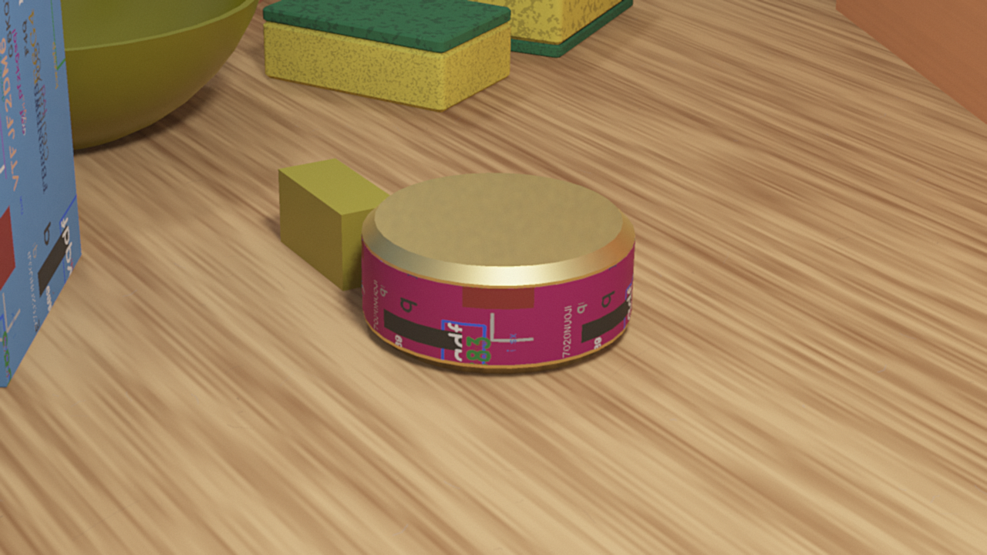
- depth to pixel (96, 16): 79.8 cm
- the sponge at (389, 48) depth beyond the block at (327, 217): 16.6 cm
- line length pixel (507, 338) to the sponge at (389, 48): 25.8 cm
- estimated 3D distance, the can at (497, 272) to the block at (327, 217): 8.8 cm
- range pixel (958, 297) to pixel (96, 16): 40.4 cm
